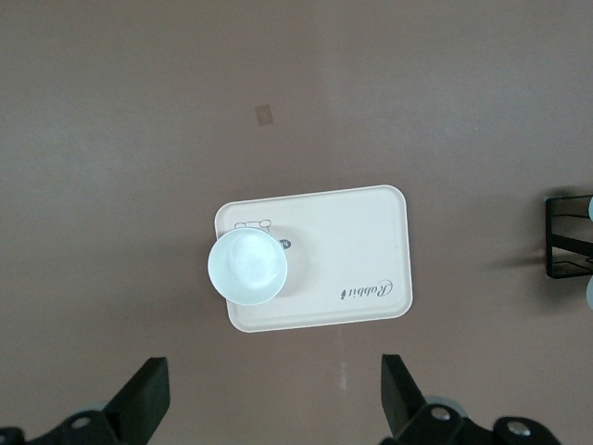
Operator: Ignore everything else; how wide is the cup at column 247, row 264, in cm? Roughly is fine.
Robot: 12 cm
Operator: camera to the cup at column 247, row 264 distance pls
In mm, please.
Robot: 577 mm
